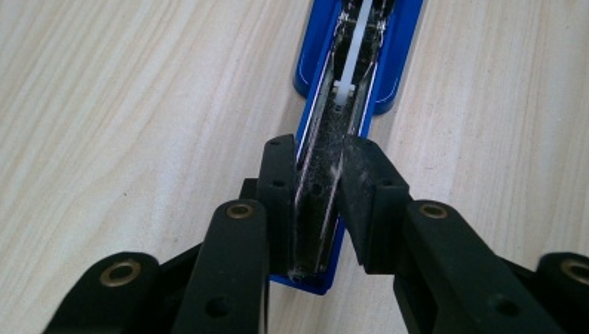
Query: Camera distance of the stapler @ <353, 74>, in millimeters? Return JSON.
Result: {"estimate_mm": 125}
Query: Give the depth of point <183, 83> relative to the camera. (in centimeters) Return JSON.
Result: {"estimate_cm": 15.9}
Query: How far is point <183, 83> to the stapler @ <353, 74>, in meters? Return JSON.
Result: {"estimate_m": 0.086}
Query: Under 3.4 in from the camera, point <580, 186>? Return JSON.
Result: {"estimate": false}
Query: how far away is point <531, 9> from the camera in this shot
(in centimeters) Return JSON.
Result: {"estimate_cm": 17.1}
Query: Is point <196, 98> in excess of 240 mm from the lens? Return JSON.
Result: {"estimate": false}
